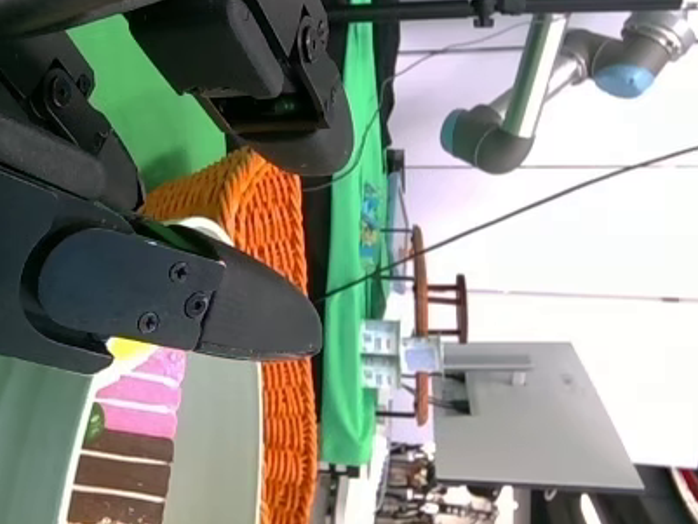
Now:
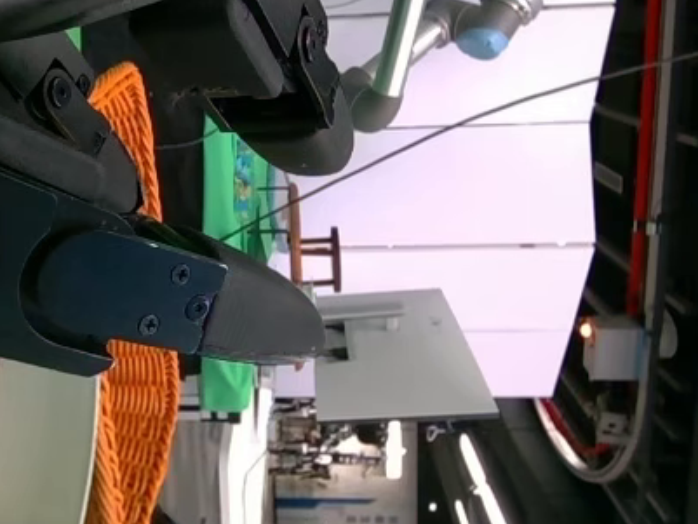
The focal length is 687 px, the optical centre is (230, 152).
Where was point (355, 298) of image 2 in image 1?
[478, 348]
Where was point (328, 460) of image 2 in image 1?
[434, 509]
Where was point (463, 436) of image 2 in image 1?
[584, 496]
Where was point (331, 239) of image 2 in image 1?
[457, 286]
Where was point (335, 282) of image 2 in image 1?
[460, 332]
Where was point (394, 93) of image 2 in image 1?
[525, 133]
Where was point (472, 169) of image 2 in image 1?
[607, 214]
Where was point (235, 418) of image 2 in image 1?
[354, 472]
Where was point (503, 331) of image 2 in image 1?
[640, 391]
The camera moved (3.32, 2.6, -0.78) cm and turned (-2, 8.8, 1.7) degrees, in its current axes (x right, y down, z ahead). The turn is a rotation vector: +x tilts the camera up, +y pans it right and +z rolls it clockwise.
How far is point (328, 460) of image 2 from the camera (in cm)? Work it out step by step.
Match in image 1: (434, 509)
Lens distortion: small
Without the rotation = (434, 509) rotated by (2, -8.8, -1.7) degrees = (330, 464)
Parallax in y = 464 - 460 = 4 px, too small to triangulate
Estimated depth: about 597.5 cm
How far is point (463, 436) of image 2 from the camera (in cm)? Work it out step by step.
Match in image 1: (584, 496)
Lens distortion: small
Without the rotation = (584, 496) rotated by (2, -8.8, -1.7) degrees = (464, 438)
Parallax in y = 438 - 436 = 2 px, too small to triangulate
Estimated depth: about 603.2 cm
